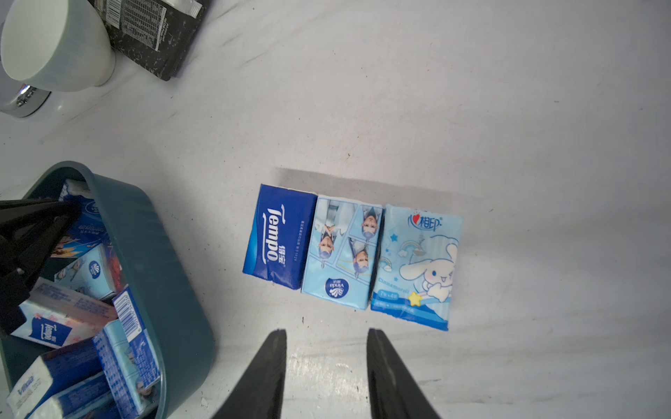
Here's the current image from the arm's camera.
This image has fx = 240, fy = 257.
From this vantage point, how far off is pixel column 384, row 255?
0.164m.
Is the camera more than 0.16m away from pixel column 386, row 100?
Yes.
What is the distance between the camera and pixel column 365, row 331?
0.191m.
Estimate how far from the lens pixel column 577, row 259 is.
0.159m.
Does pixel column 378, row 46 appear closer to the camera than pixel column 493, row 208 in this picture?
No.
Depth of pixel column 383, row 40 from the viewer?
0.212m.
